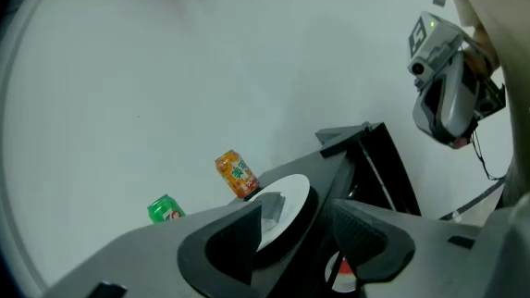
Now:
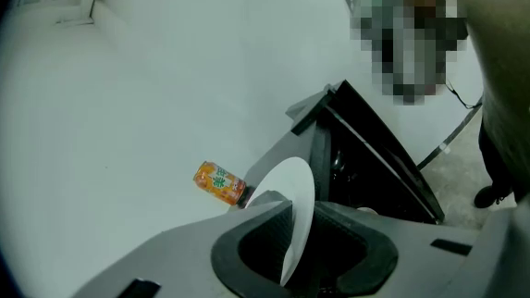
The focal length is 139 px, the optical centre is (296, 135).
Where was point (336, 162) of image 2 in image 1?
[351, 194]
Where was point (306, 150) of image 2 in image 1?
[331, 174]
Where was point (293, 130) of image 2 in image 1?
[322, 152]
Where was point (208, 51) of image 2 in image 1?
[265, 55]
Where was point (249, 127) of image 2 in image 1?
[277, 134]
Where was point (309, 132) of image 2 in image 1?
[337, 159]
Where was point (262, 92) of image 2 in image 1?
[301, 107]
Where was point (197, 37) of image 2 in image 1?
[259, 39]
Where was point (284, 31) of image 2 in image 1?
[338, 59]
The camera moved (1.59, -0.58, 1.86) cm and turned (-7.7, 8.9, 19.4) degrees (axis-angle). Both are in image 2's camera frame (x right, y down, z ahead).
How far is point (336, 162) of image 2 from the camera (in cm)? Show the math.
Same point in image 1: (351, 194)
Lens distortion: small
With the camera's turn undone = (351, 194) rotated by (7.7, -8.9, -19.4) degrees = (338, 155)
Shift in y = 155 - 162 = -7 px, too small to triangulate
Estimated depth ≈ 26.4 cm
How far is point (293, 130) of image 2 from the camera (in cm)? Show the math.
Same point in image 1: (322, 152)
Lens distortion: small
With the camera's turn undone = (322, 152) rotated by (7.7, -8.9, -19.4) degrees = (301, 128)
Shift in x = 301 - 293 = 8 px, too small to triangulate
Estimated depth ≈ 22.1 cm
